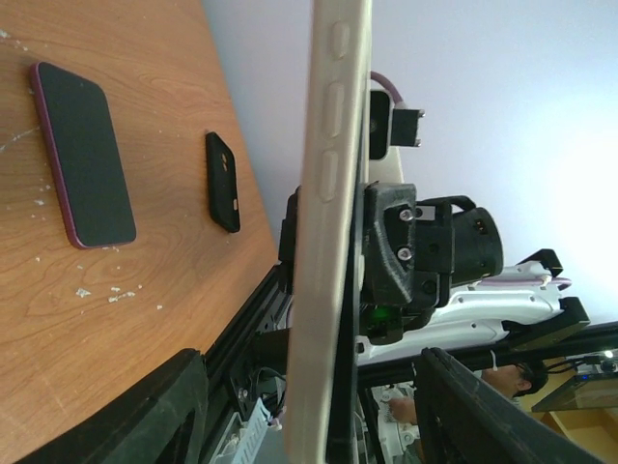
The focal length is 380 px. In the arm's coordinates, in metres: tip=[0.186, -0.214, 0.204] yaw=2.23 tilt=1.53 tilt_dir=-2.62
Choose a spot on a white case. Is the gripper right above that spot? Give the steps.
White case: pixel (342, 21)
Where the gripper would land: (311, 371)
Offset right in the image ≈ -0.069 m (as if seen from straight overhead; perspective puts the point's pixel right of the landing spot)
Offset up in the image ≈ 0.027 m
Image right, in the arm's axes = (cos(yaw), sin(yaw)) = (cos(2.23), sin(2.23)) = (-0.612, 0.790)
Image up, in the arm's axes = (-sin(yaw), cos(yaw)) = (-0.790, -0.612)
Move = offset right × image right + offset up × image up = -0.069 × (-0.612, 0.790) + 0.027 × (-0.790, -0.612) = (0.021, -0.071) m
Target = tip + move = (0.186, -0.214) + (0.021, -0.071) = (0.207, -0.285) m
Length of the move = √(0.021² + (-0.071)²) = 0.074 m
Lined up (within 0.02 m)? 0.074 ≥ 0.02, so no
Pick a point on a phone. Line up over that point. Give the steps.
Phone: pixel (71, 103)
Where the gripper would land: (311, 371)
Offset right in the image ≈ -0.066 m
Offset up in the image ≈ 0.246 m
Image right, in the arm's axes = (cos(yaw), sin(yaw)) = (cos(2.23), sin(2.23)) = (-0.612, 0.790)
Image up, in the arm's axes = (-sin(yaw), cos(yaw)) = (-0.790, -0.612)
Move = offset right × image right + offset up × image up = -0.066 × (-0.612, 0.790) + 0.246 × (-0.790, -0.612) = (-0.154, -0.203) m
Target = tip + move = (0.186, -0.214) + (-0.154, -0.203) = (0.032, -0.417) m
Length of the move = √((-0.154)² + (-0.203)²) = 0.255 m
Lined up already (within 0.02 m)? 0.255 ≥ 0.02, so no
